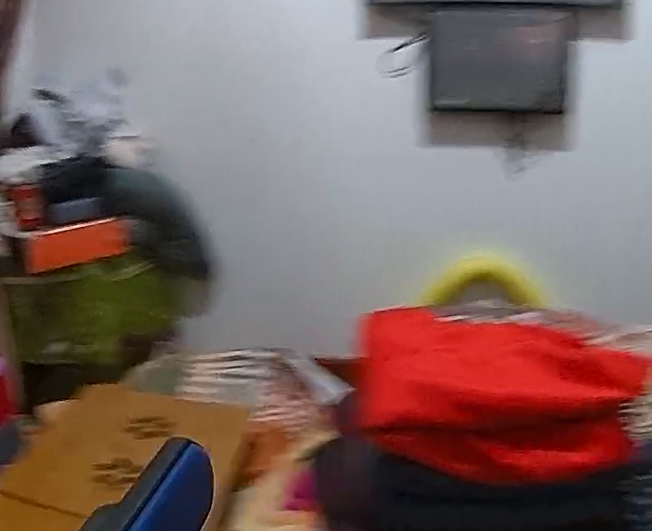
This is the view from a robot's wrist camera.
> Is the point at (x=443, y=462) more remote from the camera than the point at (x=41, y=67)? Yes or no?
no
> What depth does the camera see the point at (x=520, y=146) at? (Unit: m) Round it. Number only.
1.5
> Give the depth of the point at (x=489, y=265) relative to the camera. (Unit: m) Round it. Number only.
1.6
> camera to the point at (x=637, y=511) distance pls
(Unit: m) Round it. Number only.
0.4
> depth check: the point at (x=425, y=162) vs the point at (x=5, y=102), which is farther
point at (x=5, y=102)
> In three-dimensional space, how far apart are the point at (x=520, y=146) and the point at (x=489, y=265)? (Unit: m) Round it. Number only.
0.4
